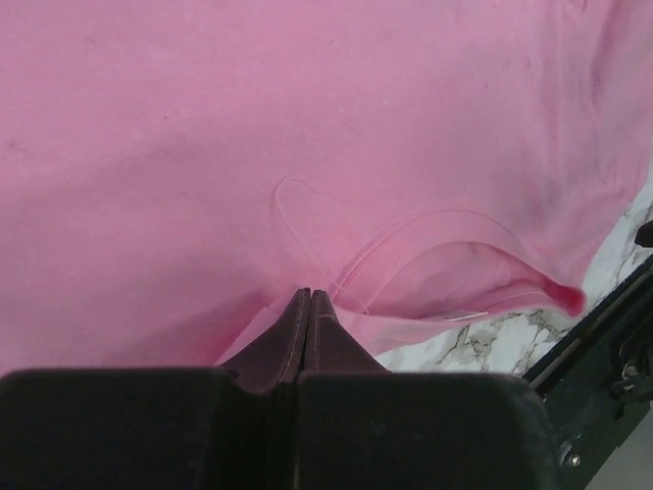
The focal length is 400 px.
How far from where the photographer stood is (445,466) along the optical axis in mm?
29

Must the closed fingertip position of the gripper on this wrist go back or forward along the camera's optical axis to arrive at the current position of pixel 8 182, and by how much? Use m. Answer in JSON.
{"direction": "back", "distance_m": 0.019}

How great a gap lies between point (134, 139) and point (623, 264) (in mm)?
398

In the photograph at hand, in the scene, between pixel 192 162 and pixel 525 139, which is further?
pixel 525 139

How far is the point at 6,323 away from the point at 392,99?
7.41 inches

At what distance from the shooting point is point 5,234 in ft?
0.43

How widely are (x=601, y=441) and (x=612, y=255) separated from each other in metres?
0.17

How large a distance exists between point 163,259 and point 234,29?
97 mm

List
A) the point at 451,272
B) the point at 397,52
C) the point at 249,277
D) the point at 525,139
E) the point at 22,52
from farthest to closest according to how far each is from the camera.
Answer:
the point at 525,139, the point at 451,272, the point at 397,52, the point at 249,277, the point at 22,52

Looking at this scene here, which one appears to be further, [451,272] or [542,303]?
[542,303]

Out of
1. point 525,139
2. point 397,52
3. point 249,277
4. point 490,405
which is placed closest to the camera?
point 490,405

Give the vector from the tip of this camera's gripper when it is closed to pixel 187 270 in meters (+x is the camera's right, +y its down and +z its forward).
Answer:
(-0.051, -0.011, 0.012)

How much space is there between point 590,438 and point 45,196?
0.44 meters

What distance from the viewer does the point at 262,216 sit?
175 mm

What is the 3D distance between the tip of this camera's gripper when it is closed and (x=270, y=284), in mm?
36

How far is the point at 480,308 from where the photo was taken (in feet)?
0.82

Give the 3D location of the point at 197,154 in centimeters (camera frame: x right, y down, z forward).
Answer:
(-5.3, -3.8, 15.9)

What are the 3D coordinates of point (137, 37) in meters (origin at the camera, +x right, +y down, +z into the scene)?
(-0.070, -0.077, 0.144)

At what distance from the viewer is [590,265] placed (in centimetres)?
32.4

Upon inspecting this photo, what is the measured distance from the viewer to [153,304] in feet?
0.51

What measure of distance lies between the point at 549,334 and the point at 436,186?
17.0 centimetres

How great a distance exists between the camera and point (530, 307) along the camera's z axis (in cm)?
26.5

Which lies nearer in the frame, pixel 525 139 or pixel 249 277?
pixel 249 277

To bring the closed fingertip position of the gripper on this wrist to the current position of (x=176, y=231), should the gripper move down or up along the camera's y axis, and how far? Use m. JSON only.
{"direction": "up", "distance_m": 0.026}

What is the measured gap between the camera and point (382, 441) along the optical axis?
0.098 ft

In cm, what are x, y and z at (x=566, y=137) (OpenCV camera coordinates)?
(16.9, -8.0, 28.1)

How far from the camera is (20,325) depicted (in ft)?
0.45
